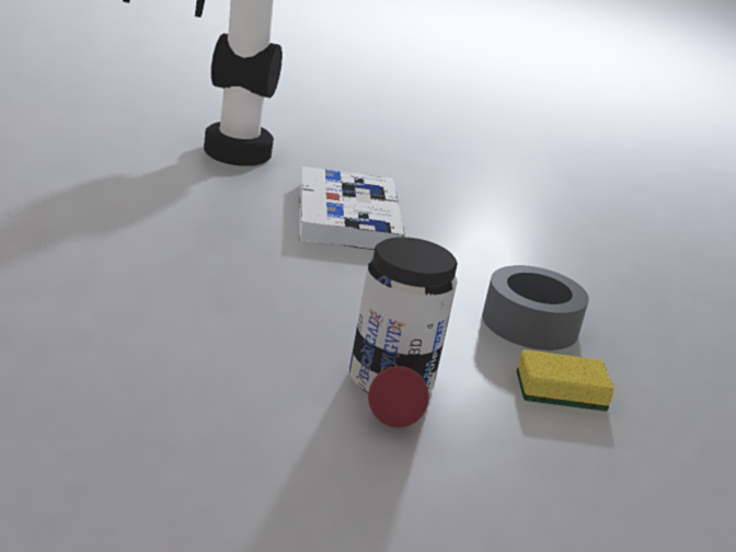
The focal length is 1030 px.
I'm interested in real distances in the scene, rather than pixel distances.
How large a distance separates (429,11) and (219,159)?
1343 millimetres

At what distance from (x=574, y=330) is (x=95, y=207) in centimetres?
60.3

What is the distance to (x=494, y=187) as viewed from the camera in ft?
5.164

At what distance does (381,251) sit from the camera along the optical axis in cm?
96.3

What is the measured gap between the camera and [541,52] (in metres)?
2.454

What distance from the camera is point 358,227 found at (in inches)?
50.84

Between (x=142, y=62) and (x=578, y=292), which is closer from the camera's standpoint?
(x=578, y=292)

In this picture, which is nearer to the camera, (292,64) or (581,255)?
(581,255)

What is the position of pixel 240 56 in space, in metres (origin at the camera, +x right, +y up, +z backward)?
(-0.177, 0.305, -1.429)

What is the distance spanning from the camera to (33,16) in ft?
6.590

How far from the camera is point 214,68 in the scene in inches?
56.55

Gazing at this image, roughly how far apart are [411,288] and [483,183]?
675 mm

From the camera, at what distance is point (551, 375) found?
1036 millimetres

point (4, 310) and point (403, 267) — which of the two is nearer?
point (403, 267)

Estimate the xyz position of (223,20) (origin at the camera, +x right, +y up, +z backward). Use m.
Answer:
(-0.312, 0.553, -2.230)

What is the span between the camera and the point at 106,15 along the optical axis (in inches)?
82.86

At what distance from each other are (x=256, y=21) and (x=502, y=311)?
55.4 centimetres
